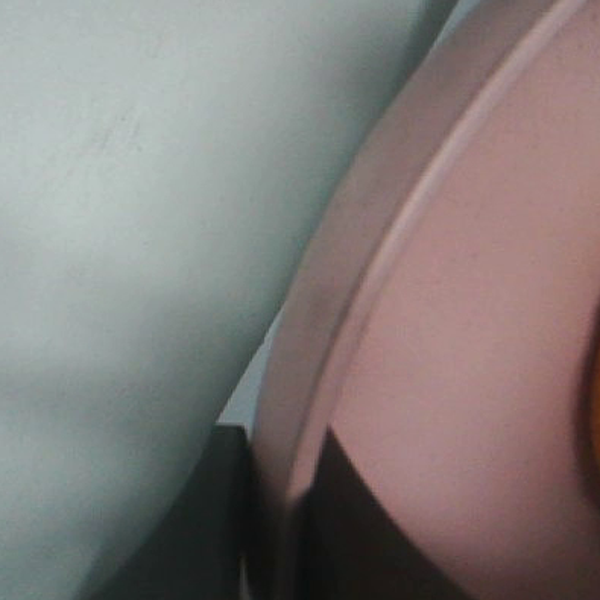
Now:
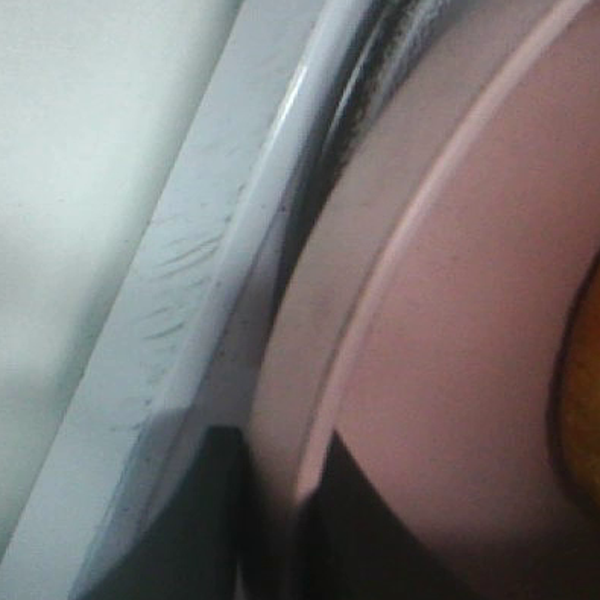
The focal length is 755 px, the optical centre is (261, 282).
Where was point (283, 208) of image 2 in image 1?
hidden
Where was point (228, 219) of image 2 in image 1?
hidden
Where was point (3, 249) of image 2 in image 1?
[207, 237]
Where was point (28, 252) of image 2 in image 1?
[224, 241]
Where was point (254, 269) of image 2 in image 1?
hidden
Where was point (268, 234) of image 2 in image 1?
hidden
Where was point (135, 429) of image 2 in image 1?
hidden
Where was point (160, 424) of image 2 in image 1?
hidden
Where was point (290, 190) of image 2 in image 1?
hidden
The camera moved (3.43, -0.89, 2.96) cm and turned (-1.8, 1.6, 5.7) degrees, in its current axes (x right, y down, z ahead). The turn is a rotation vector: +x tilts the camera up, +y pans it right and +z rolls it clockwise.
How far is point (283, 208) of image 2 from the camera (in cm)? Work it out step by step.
In image 1: hidden, so can't triangulate
Depth ≈ 13.9 cm
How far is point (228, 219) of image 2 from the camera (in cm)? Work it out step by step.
In image 1: hidden, so can't triangulate
Depth ≈ 13.7 cm
